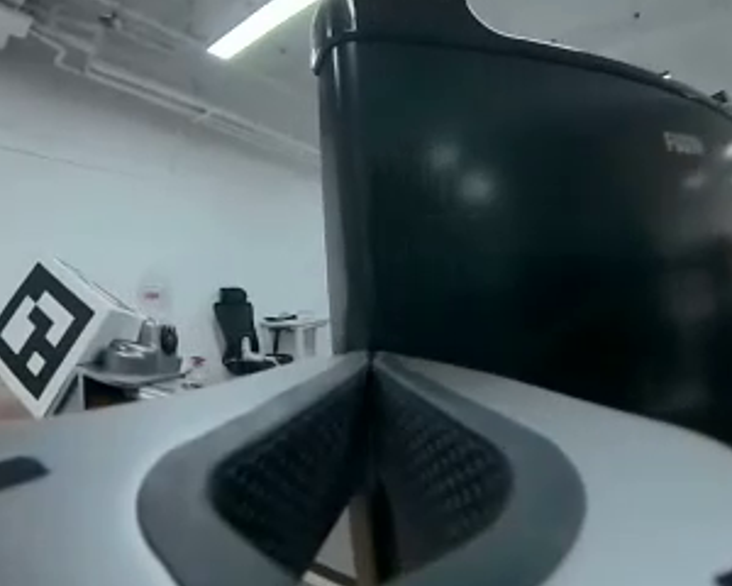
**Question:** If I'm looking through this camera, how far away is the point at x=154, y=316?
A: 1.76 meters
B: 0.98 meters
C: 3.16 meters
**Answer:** C

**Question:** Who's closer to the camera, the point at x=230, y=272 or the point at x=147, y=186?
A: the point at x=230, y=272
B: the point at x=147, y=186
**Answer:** B

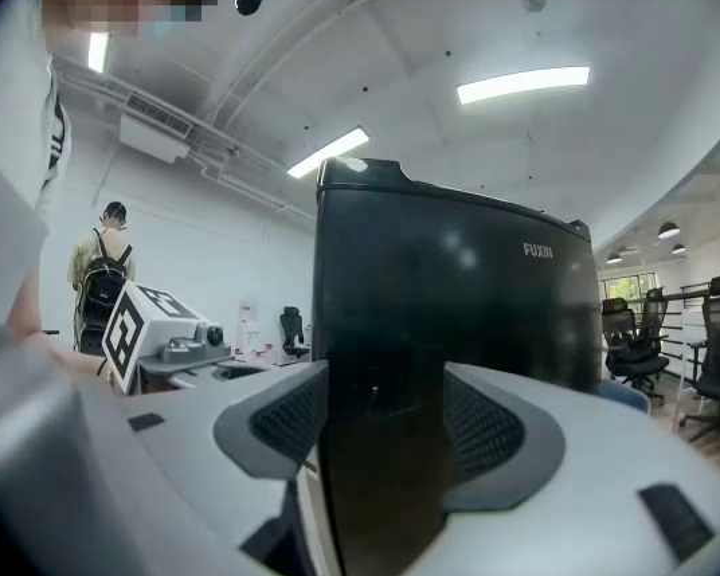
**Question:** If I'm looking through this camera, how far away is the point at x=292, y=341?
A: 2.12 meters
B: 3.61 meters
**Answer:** B

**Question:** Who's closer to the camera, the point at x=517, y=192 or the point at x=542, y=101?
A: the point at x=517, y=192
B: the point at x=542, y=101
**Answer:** B

